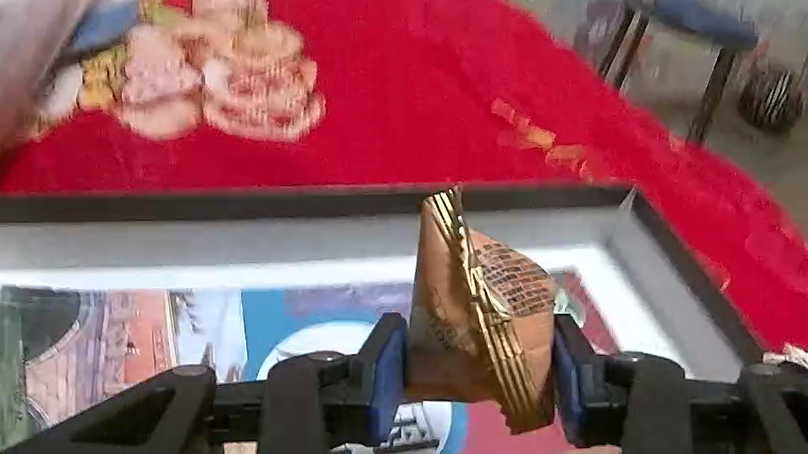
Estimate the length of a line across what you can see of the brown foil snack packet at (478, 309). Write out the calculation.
Actual span ≈ 3.0 cm
Edges: (413, 306), (552, 314)
Span in the image = √((552 - 413)² + (314 - 306)²) = 139 px
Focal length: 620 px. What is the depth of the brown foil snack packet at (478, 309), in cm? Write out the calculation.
Depth = focal length · actual span / span in the image = 620 · 3.0 / 139 = 13.4 cm
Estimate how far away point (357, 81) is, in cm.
42.8
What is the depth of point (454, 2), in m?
0.623
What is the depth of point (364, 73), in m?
0.440
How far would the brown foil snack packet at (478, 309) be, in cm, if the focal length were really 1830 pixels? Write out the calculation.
Depth = focal length · actual span / span in the image = 1830 · 3.0 / 139 = 39.5 cm
